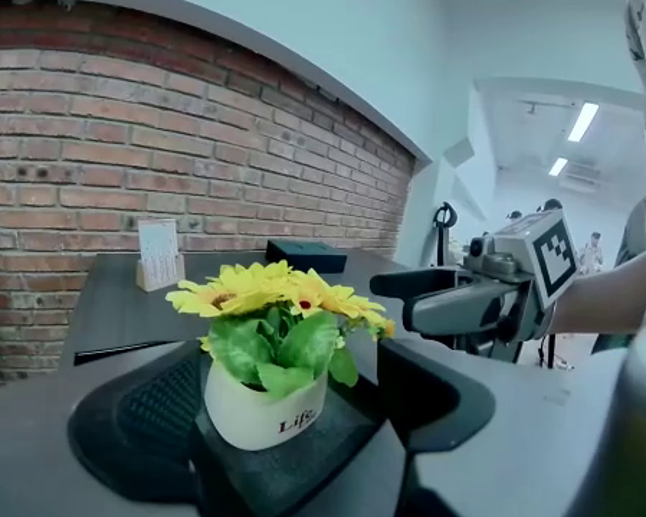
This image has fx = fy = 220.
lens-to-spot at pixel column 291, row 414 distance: 17.0 cm.
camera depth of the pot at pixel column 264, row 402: 15.5 cm.
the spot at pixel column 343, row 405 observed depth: 24.6 cm.
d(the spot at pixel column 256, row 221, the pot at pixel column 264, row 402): 64.8 cm.
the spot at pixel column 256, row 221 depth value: 72.5 cm.
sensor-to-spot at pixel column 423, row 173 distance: 143.8 cm.
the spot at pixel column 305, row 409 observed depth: 18.4 cm.
